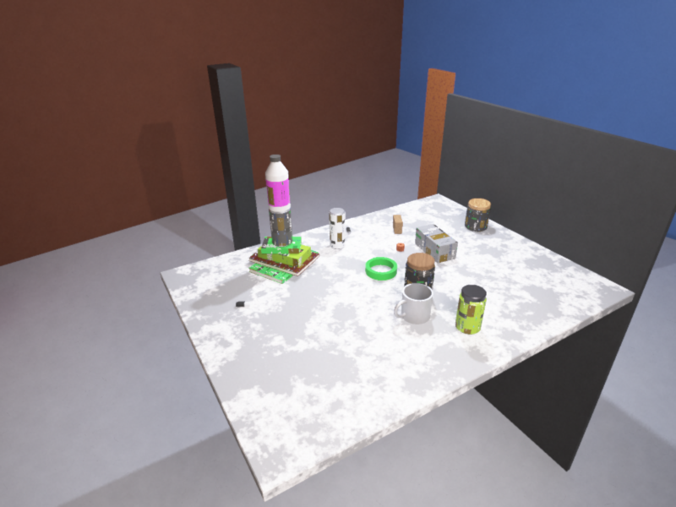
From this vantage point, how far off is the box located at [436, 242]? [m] It's roughly 1.44 m from the lens.
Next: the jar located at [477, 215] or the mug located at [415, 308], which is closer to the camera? The mug is nearer.
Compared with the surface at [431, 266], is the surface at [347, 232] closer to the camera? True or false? False.
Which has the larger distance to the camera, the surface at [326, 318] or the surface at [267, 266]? The surface at [267, 266] is farther.
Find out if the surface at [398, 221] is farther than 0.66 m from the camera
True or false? True.
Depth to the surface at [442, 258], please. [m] The camera is 1.45 m from the surface at [442, 258].
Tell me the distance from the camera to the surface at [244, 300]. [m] It's roughly 1.30 m from the lens.
